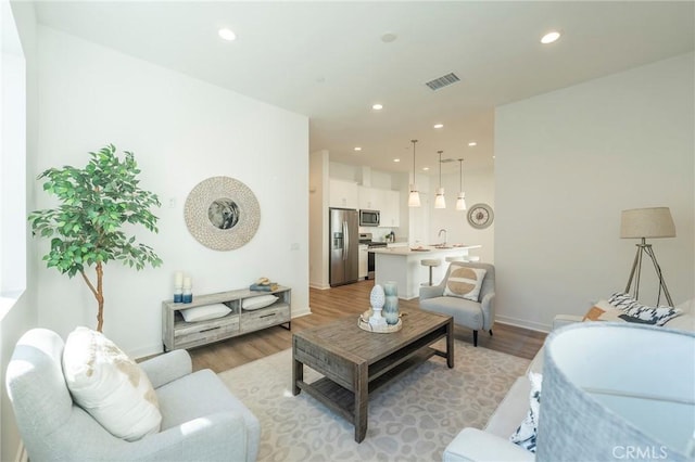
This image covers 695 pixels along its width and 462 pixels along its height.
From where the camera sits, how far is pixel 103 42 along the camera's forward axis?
2.66 m

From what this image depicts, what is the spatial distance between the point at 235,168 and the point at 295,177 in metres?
0.90

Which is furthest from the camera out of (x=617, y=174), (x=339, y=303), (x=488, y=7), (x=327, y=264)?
(x=327, y=264)

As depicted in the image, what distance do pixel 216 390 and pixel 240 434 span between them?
41 cm

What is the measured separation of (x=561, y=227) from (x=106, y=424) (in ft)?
14.0

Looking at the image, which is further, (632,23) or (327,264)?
(327,264)

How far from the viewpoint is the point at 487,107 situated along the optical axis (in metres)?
4.00

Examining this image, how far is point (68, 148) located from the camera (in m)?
2.55

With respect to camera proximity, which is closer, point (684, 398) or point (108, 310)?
point (684, 398)

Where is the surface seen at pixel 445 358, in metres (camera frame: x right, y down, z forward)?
(0.91, 1.19, 2.80)

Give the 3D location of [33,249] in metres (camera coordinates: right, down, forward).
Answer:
(-2.31, 0.14, 2.21)

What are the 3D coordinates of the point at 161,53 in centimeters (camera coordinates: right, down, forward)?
(-174, -166, 282)

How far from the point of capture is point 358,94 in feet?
11.9

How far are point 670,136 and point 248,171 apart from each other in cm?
443

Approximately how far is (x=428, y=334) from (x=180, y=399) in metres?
1.90

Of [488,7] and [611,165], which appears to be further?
[611,165]

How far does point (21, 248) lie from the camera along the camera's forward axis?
73.8 inches

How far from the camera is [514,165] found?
12.8 ft

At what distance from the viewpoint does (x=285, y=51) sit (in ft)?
9.11

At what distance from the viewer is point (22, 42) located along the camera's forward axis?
1883 millimetres

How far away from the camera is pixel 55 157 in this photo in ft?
8.18

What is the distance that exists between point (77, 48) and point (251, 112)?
161cm

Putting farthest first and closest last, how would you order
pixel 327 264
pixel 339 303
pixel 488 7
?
pixel 327 264 → pixel 339 303 → pixel 488 7
